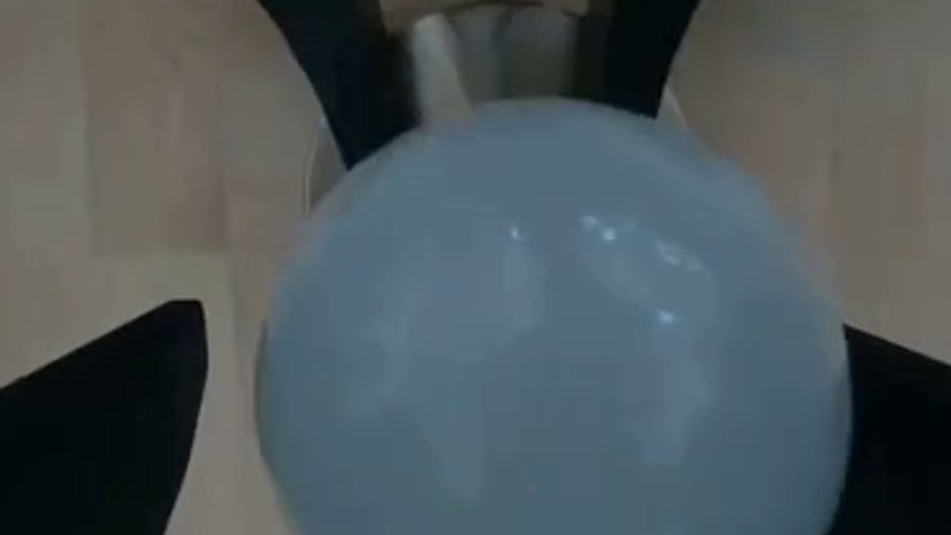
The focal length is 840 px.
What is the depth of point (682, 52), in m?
0.233
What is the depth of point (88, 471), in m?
0.075
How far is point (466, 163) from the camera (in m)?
0.085
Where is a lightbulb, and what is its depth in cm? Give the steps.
Location: (556, 381)
Edge pixels: (258, 374), (846, 374)
Size in the image = 846 − 258 = 588 px
Actual size ≈ 6.1 cm
Distance from the camera = focal length × actual size / size in the image = 840 × 6.1 / 588 = 8.7 cm
